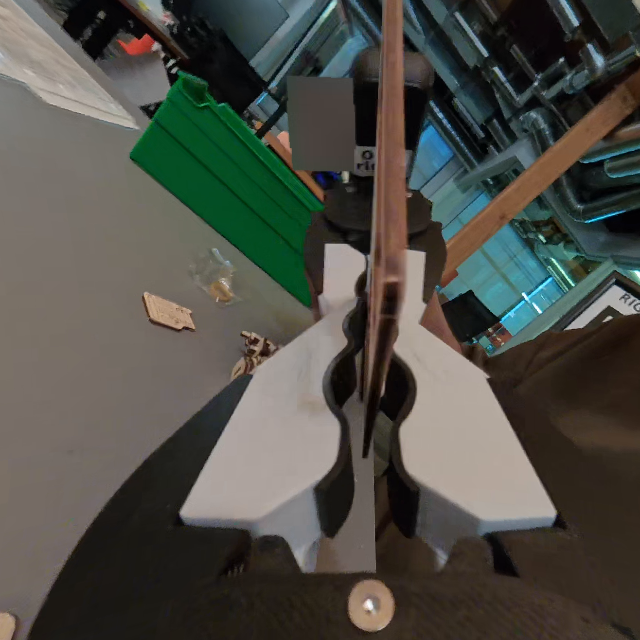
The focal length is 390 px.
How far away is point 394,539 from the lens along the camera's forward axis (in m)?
0.27

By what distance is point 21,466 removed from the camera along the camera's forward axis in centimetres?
15.0

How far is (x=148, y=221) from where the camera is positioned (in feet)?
1.25

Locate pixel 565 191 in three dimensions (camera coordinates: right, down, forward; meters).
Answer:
(2.401, -1.227, 3.533)

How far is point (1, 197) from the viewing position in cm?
25.4

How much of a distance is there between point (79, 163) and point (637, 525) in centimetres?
42.2

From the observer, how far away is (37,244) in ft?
0.81

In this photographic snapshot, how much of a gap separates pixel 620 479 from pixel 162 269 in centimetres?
36.1

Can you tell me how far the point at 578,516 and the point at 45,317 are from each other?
230mm

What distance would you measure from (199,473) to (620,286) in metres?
0.96

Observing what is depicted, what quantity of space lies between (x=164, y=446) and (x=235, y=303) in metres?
0.31

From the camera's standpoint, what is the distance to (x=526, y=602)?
0.148 feet

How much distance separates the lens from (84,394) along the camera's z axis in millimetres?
191

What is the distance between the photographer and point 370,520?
27.8 cm

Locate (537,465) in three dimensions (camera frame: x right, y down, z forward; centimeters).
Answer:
(4.1, 2.7, 6.6)

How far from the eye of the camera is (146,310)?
0.27 meters

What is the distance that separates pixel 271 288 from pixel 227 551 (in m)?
0.45

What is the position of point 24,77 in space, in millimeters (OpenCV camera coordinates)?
(-255, -213, 406)
